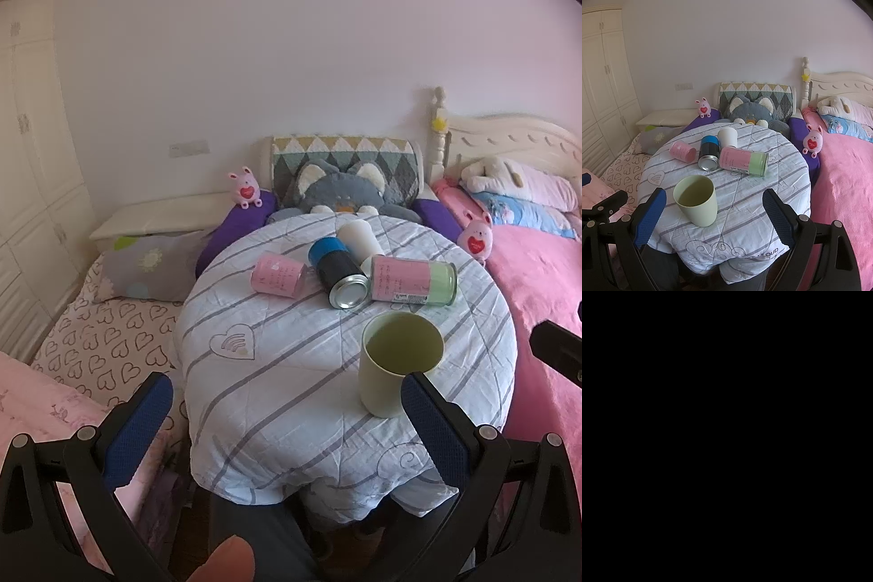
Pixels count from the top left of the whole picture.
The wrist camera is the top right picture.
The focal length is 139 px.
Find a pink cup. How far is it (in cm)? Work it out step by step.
Pixel: (682, 152)
Edges: (671, 146), (695, 158)
Size in the image = √((695 − 671)² + (158 − 146)²) = 27 px
Actual size ≈ 8.8 cm
Distance from the camera = focal length × actual size / size in the image = 139 × 8.8 / 27 = 45.3 cm
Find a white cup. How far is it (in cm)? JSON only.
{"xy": [728, 137], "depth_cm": 44.9}
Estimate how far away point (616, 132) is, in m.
1.605
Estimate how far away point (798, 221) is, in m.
0.067
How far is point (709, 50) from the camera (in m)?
1.108
